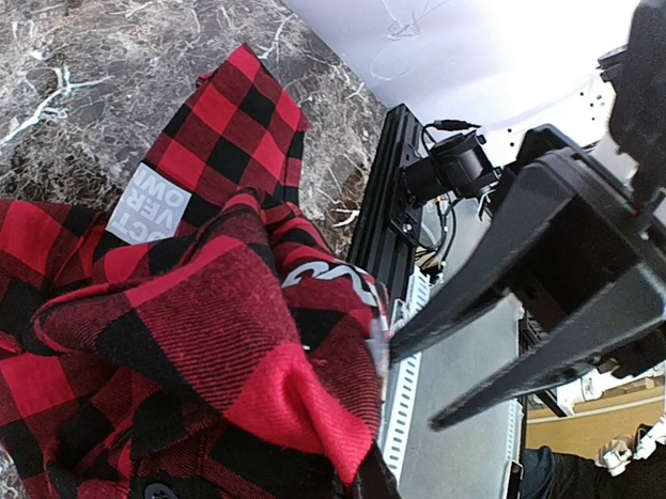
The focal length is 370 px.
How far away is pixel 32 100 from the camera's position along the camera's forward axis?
0.672 ft

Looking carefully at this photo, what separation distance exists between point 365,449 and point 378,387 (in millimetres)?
18

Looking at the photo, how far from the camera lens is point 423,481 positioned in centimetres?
39.2

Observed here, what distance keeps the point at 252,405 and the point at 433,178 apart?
1.570ft

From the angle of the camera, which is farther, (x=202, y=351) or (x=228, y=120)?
(x=228, y=120)

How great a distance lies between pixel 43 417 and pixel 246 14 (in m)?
0.502

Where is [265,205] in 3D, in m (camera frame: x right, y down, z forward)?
(-0.041, -0.027, 0.221)

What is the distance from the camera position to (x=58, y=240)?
19.1cm

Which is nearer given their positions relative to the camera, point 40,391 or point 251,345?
point 251,345

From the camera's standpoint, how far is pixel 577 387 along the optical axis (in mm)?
812

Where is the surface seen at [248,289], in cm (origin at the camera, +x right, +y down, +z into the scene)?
(-2.1, 1.0, 9.0)

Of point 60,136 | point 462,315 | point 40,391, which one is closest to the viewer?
point 462,315

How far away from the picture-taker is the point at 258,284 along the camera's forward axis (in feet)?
0.304

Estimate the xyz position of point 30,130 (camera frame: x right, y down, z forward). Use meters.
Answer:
(-0.229, -0.089, 0.202)

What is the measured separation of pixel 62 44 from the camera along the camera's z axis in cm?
22.9

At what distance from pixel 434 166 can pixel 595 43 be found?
1.353ft

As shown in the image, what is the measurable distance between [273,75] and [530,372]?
17.30 inches

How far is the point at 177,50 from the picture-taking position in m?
0.324

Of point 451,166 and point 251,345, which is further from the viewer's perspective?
point 451,166

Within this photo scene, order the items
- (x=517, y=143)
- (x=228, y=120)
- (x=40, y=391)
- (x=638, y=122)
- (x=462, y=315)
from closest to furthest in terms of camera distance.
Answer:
(x=638, y=122)
(x=462, y=315)
(x=40, y=391)
(x=228, y=120)
(x=517, y=143)

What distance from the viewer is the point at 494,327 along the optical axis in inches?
26.24

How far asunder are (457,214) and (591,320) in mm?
622

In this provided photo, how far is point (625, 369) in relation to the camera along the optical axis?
11.3cm
